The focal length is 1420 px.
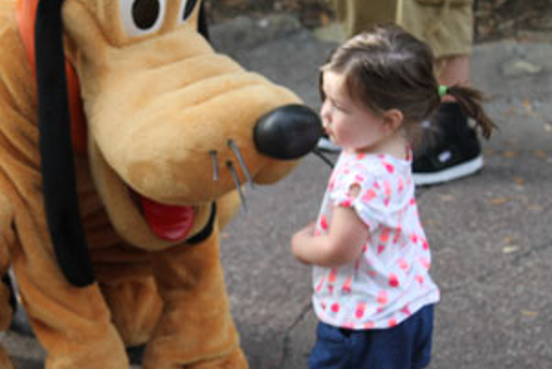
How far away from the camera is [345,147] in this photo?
3.08 meters

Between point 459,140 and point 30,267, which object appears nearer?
point 30,267

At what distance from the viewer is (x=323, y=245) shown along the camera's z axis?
3.03 m

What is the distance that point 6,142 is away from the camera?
3.47m

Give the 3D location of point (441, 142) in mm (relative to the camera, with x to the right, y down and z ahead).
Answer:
(592, -152, 5144)

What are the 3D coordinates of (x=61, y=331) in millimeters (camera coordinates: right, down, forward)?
(-524, 359, 3470)

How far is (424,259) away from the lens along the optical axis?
315cm

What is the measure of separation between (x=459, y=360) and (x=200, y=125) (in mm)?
1275

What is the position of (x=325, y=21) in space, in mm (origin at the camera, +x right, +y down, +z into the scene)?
(240, -790, 6878)

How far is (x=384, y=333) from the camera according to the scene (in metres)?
3.09

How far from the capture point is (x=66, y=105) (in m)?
3.32

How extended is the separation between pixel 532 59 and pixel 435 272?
2.06m

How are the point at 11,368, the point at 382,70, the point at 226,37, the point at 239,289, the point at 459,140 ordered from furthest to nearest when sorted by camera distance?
1. the point at 226,37
2. the point at 459,140
3. the point at 239,289
4. the point at 11,368
5. the point at 382,70

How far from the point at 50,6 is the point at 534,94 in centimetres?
314

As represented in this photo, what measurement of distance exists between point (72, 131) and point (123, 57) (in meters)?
0.25

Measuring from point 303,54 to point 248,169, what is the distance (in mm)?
3491

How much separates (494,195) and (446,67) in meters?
0.53

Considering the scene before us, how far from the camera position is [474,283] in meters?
4.39

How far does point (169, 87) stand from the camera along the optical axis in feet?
10.5

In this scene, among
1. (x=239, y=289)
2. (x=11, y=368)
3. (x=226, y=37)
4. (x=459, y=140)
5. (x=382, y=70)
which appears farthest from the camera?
(x=226, y=37)

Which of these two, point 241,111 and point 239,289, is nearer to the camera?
point 241,111

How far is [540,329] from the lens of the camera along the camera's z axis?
4.10 meters

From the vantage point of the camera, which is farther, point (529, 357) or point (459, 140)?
point (459, 140)
